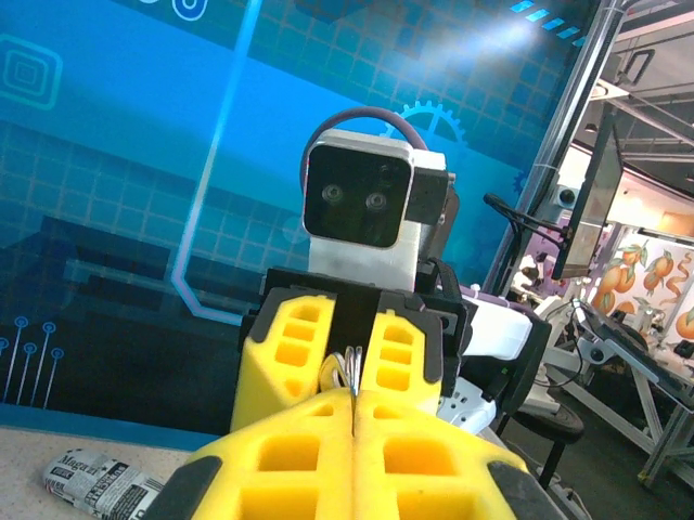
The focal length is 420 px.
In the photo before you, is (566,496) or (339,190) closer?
(339,190)

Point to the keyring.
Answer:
(351, 374)

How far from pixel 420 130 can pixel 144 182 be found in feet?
1.383

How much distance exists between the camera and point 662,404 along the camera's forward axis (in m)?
3.126

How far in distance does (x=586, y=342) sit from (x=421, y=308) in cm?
71.0

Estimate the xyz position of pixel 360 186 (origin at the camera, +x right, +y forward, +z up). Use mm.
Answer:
(6, 173, 30)

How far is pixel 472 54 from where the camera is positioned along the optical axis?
65.5cm

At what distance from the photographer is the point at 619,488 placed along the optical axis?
258.0 centimetres

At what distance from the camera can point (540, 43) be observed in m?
0.675

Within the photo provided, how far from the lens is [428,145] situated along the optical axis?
0.678 meters

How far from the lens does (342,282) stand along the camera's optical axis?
18.2 centimetres

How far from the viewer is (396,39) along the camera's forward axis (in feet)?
2.045

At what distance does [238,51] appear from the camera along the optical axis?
1.906ft

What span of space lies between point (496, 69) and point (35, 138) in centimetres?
67.9

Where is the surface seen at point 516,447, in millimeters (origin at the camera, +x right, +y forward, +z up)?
(993, 2449, -1104)

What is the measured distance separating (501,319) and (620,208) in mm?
4752

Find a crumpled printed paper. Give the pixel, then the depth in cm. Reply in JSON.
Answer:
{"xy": [103, 482], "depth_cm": 51.0}

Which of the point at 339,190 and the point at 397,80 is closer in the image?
the point at 339,190

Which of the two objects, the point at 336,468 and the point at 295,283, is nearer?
the point at 336,468
